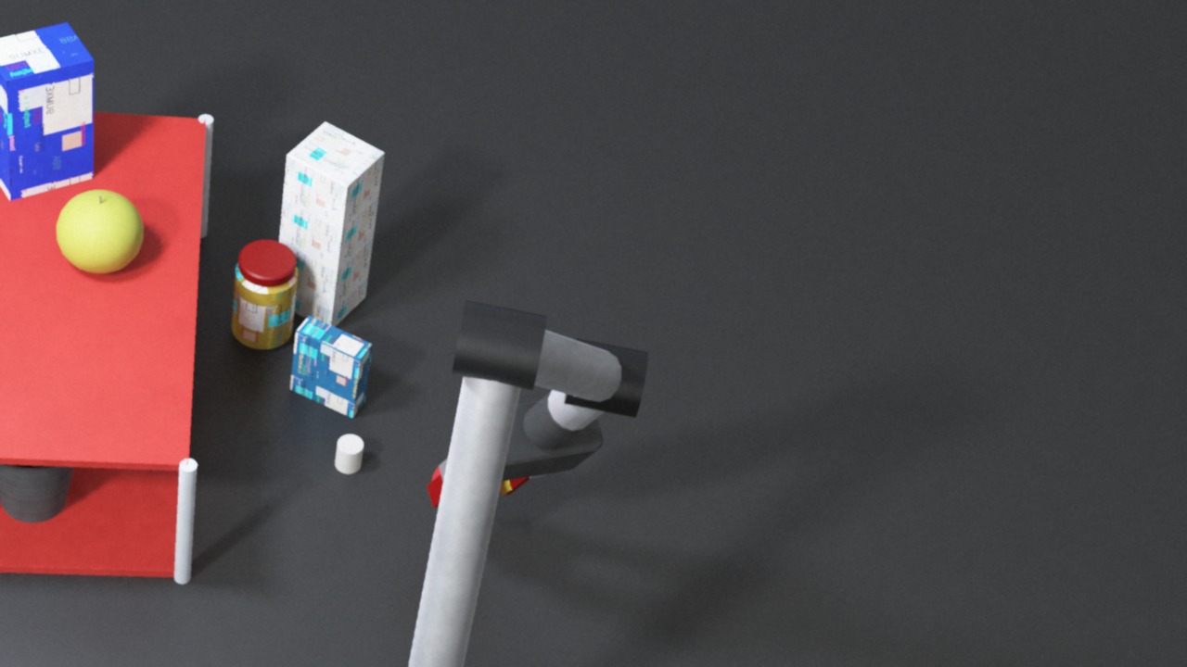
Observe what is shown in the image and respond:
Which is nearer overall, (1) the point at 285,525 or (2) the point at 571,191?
(1) the point at 285,525

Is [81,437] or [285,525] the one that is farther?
[285,525]

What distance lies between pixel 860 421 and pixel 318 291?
61.7 centimetres

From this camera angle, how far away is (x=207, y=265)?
2.365 meters

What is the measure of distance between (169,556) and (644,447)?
0.525m

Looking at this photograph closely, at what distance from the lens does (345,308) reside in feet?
7.658

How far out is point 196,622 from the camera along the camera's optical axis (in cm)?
203.1

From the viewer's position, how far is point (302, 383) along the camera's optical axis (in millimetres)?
2243

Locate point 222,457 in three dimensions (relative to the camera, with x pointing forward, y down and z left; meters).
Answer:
(2.178, 0.127, 0.382)

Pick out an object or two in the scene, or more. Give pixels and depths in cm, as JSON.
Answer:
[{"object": "jar", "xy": [264, 295], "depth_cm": 222.4}]

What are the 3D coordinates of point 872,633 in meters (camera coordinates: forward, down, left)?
(2.162, 0.306, -0.284)

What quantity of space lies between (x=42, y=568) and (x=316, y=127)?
2.406ft

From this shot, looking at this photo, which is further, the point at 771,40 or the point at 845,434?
the point at 771,40

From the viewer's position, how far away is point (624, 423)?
230.6 cm

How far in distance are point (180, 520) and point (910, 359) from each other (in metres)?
0.896

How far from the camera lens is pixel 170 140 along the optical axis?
2246 mm

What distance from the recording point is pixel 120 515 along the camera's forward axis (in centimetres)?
209.3

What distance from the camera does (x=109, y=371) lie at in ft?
6.589
